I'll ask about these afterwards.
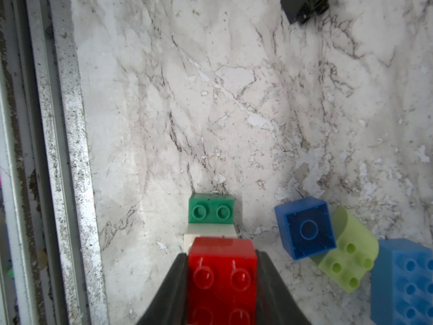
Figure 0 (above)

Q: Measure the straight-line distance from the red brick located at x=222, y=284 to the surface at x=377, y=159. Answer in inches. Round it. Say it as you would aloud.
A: Six inches.
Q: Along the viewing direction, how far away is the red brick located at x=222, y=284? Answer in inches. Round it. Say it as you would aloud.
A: Three inches.
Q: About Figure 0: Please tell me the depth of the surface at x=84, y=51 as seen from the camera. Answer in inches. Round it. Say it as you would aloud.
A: Six inches.
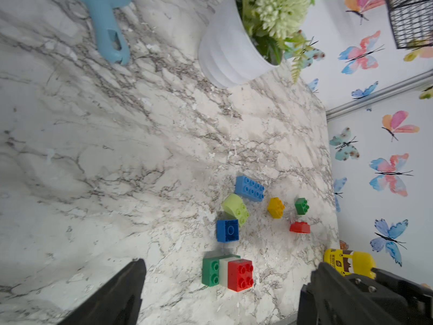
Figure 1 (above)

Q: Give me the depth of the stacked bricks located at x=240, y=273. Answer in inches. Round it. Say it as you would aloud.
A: Ten inches.
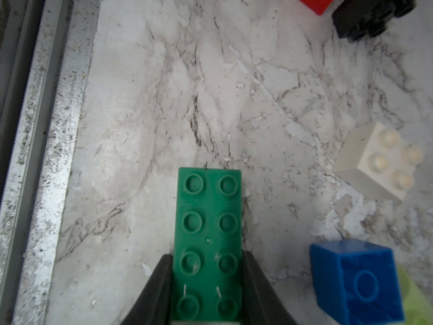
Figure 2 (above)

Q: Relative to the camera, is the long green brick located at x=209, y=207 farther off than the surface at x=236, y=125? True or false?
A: False.
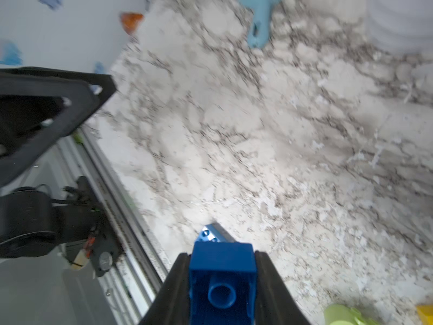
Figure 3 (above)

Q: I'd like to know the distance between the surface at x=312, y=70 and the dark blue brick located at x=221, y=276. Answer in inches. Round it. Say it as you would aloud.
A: Eleven inches.
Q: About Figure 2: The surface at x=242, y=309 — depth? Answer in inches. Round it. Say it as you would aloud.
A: Three inches.
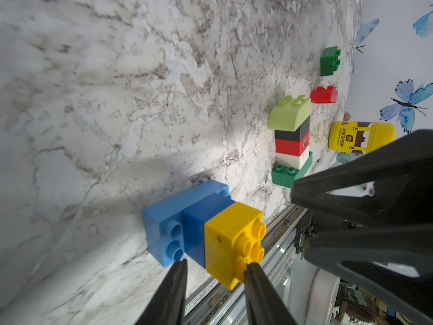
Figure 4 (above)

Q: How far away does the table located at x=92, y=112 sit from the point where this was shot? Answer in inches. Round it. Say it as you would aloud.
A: Three inches.
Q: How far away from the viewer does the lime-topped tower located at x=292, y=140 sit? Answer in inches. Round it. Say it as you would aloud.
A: Nine inches.
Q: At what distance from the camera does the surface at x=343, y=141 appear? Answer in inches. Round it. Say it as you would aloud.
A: Eighteen inches.
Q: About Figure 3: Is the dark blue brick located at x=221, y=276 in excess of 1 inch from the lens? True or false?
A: True.
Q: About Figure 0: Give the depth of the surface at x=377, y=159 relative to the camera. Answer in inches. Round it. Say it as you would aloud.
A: Six inches.
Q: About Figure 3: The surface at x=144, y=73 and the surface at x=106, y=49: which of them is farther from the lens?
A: The surface at x=106, y=49.
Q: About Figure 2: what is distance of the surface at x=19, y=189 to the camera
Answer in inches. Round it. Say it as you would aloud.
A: Four inches.
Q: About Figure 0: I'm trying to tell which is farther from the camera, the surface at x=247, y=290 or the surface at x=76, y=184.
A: The surface at x=76, y=184.
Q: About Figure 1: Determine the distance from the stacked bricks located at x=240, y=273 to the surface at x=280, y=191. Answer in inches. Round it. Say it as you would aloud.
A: Ten inches.
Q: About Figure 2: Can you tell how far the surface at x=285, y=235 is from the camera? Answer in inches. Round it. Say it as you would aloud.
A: Five inches.
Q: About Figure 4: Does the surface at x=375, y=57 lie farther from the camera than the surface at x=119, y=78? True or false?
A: True.
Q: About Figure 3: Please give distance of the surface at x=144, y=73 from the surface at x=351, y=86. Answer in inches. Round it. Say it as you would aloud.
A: Fifteen inches.
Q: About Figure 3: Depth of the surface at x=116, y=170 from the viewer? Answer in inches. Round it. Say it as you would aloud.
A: Fifteen inches.
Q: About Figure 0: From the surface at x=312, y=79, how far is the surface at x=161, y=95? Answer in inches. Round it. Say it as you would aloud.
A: Five inches.
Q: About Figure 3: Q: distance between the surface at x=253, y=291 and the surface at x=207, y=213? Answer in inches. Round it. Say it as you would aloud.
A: Eight inches.
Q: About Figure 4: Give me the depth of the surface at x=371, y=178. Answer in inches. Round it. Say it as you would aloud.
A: Four inches.
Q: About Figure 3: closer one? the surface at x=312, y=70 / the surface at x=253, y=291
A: The surface at x=253, y=291.
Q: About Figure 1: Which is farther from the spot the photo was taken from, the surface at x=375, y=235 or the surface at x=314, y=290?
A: The surface at x=375, y=235.
